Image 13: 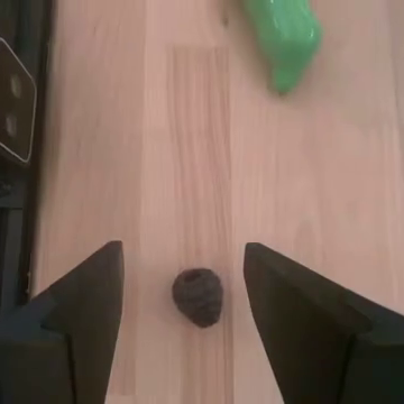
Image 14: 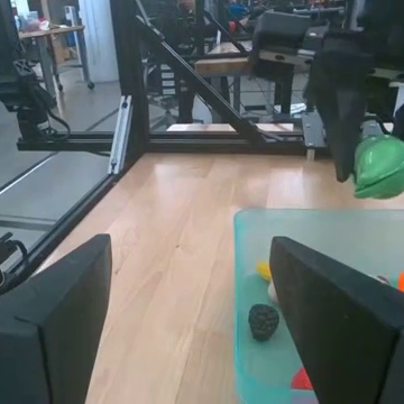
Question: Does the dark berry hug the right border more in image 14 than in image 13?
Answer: Yes

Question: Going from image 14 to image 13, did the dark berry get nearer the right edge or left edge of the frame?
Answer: Left edge

